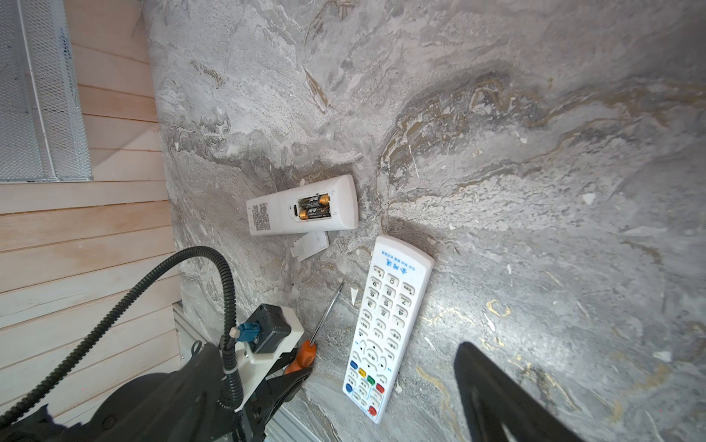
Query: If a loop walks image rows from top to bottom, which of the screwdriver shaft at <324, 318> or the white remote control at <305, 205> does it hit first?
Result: the white remote control
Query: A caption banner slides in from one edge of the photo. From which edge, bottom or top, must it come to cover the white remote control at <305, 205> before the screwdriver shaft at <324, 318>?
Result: top
